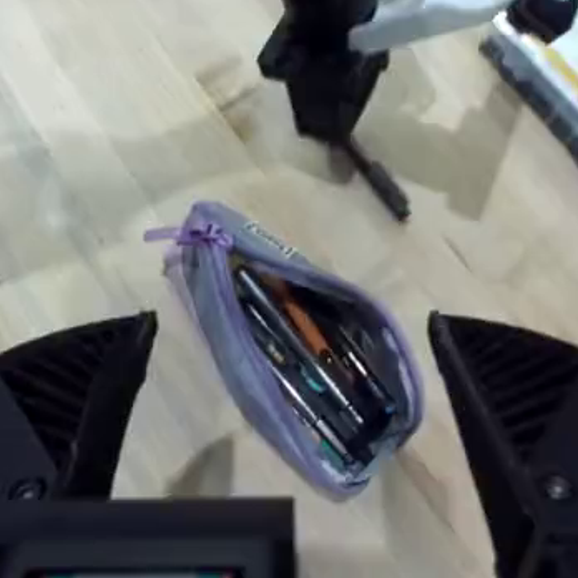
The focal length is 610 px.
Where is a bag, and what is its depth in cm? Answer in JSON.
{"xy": [304, 356], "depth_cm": 42.1}
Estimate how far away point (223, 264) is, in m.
0.39
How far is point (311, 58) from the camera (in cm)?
38.5
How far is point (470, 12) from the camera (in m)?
0.32
